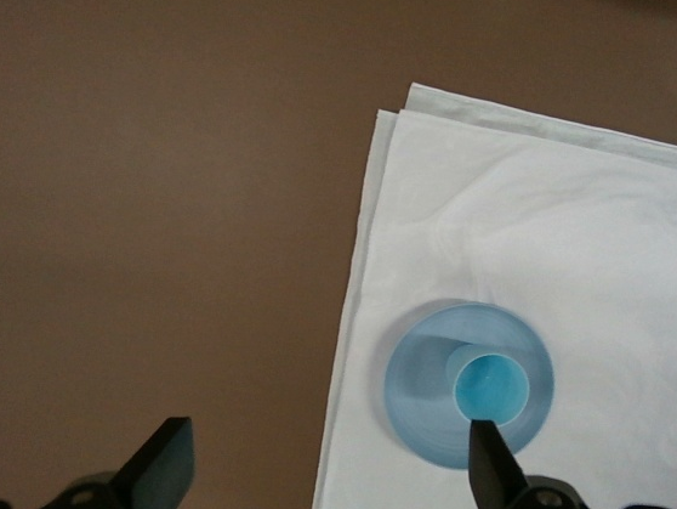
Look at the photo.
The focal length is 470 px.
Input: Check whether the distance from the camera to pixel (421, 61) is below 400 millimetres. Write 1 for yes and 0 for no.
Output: 0
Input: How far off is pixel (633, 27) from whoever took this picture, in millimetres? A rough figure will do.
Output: 514
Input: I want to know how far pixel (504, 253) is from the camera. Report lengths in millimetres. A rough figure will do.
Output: 532
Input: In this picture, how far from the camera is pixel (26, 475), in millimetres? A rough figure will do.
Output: 562
